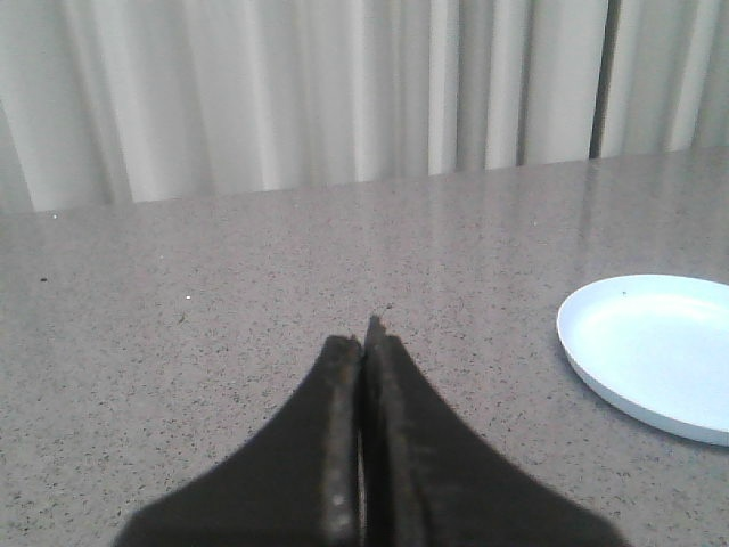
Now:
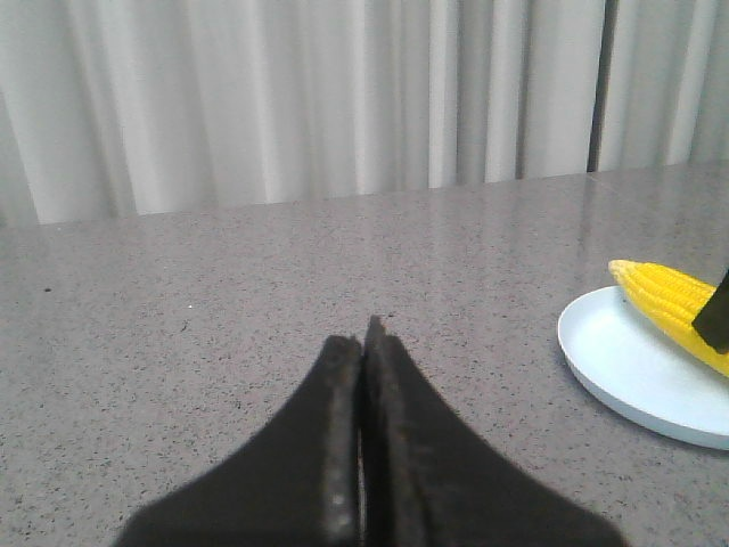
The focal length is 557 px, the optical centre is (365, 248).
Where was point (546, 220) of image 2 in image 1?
[546, 209]
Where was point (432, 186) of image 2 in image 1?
[431, 173]
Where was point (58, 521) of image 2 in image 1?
[57, 516]
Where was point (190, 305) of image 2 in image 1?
[188, 296]
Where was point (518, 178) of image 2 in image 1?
[519, 165]
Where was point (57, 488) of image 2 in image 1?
[55, 483]
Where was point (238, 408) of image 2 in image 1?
[236, 402]
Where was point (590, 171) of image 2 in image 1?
[592, 158]
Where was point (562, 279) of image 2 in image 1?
[561, 270]
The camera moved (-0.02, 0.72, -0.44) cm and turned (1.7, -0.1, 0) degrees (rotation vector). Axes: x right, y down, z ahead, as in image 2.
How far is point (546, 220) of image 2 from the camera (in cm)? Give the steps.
In image 1: (546, 209)
Lens distortion: small
With the camera's turn undone = (546, 209) rotated by (-1.7, 0.1, 0) degrees = (547, 226)
Parallax in y = 226 - 220 = 6 px, too small to triangulate
Depth ≈ 68.4 cm
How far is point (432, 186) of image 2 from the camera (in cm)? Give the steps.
In image 1: (431, 173)
Lens distortion: small
With the camera's turn undone = (431, 173) rotated by (-1.7, 0.1, 0) degrees = (432, 190)
Parallax in y = 190 - 186 = 4 px, too small to triangulate
Depth ≈ 83.3 cm
